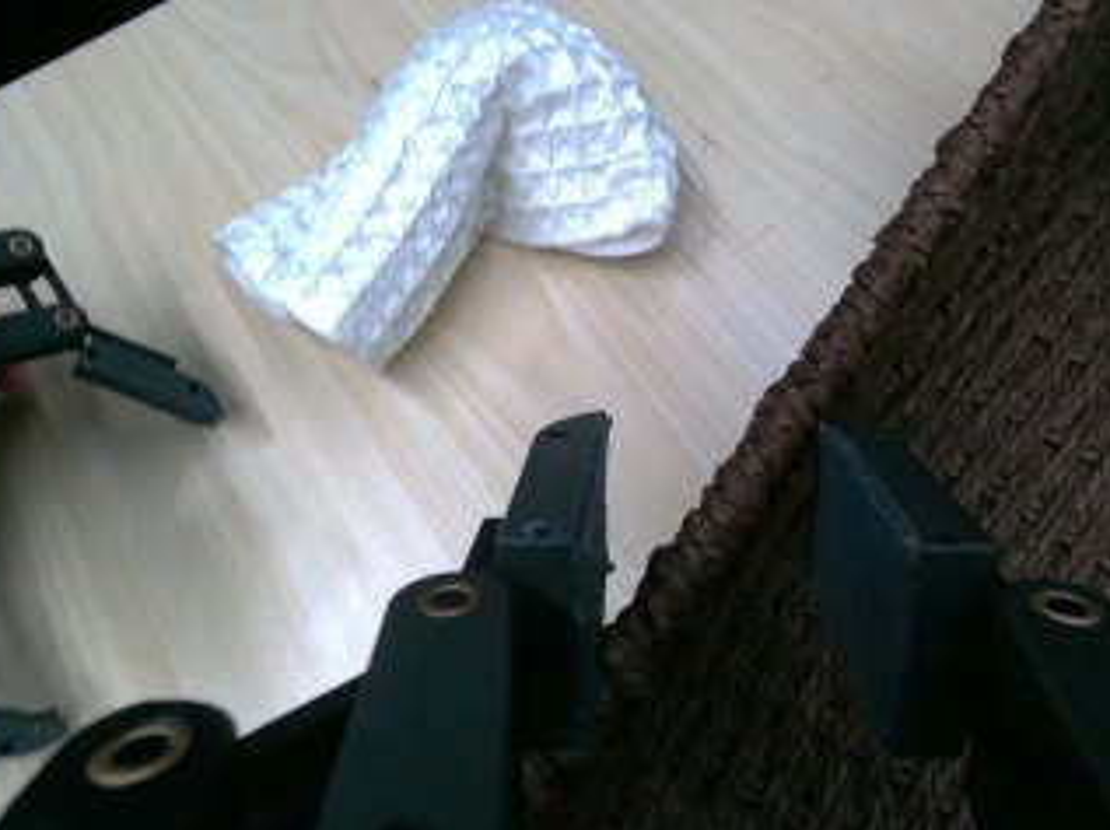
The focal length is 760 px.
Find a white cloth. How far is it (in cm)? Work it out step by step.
Position in the image: (516, 148)
Opposite edges: (245, 287), (640, 90)
Span in the image = √((640 − 245)² + (287 − 90)²) = 441 px
Actual span ≈ 13.7 cm
Distance = focal length × actual span ÷ span in the image = 760 × 13.7 ÷ 441 = 23.6 cm
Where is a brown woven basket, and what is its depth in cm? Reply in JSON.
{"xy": [1097, 327], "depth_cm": 22.1}
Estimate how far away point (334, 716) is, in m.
0.063
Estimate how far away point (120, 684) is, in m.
0.218
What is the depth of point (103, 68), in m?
0.323
